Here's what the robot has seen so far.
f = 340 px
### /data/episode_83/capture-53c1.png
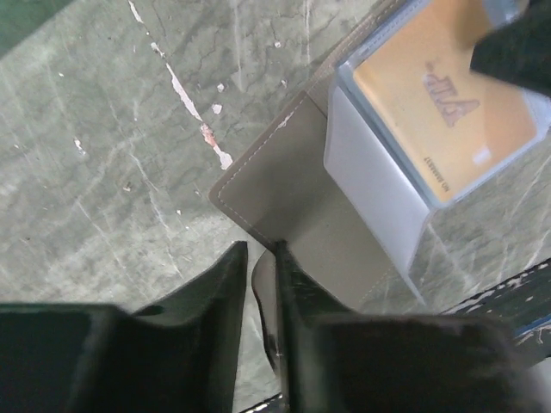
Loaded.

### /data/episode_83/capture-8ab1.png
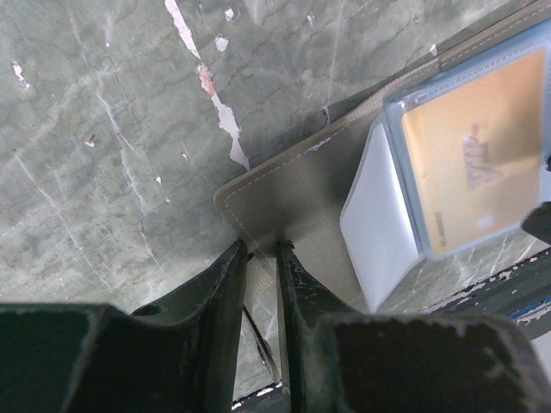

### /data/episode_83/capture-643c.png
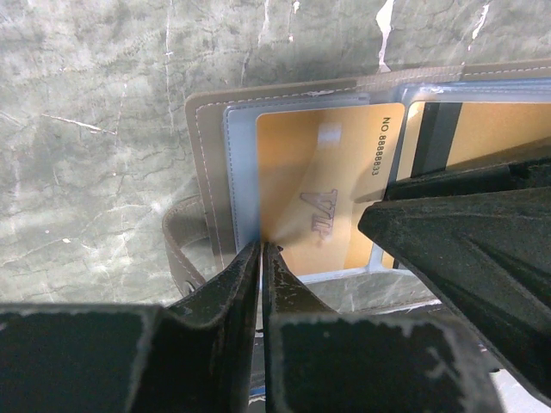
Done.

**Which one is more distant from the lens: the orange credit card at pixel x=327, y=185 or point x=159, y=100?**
The orange credit card at pixel x=327, y=185

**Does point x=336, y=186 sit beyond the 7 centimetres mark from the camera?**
Yes

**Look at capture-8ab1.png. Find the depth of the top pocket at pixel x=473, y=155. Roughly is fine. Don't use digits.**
Fourteen centimetres

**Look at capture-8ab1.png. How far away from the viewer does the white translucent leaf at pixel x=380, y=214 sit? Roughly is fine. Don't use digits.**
Fifteen centimetres

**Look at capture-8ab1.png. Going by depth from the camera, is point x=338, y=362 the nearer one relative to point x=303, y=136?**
Yes

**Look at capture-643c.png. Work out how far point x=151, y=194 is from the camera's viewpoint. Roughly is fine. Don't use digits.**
Thirteen centimetres

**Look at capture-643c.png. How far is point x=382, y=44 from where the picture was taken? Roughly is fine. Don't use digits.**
Twelve centimetres

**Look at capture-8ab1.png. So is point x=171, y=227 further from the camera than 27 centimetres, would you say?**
No

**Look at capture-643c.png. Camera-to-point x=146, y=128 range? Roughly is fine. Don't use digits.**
Twelve centimetres

